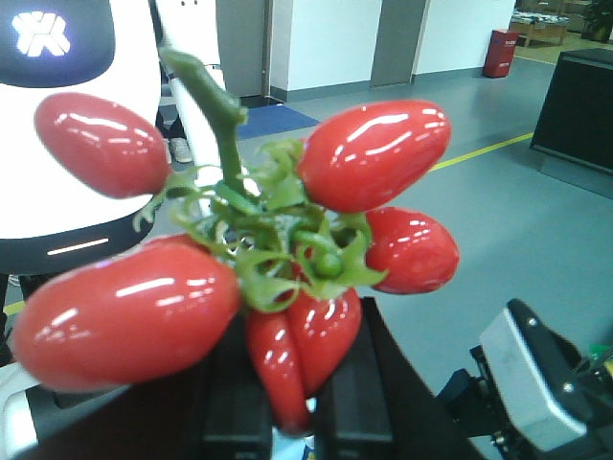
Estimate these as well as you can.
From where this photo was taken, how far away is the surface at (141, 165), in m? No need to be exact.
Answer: approximately 0.12m
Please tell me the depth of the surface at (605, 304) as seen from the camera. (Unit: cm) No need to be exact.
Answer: approximately 196cm
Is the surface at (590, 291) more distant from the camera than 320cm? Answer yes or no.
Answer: no
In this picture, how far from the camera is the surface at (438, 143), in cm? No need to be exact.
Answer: approximately 11cm
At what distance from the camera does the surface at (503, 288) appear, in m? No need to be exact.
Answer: approximately 2.01m
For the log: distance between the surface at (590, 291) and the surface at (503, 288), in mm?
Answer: approximately 389mm
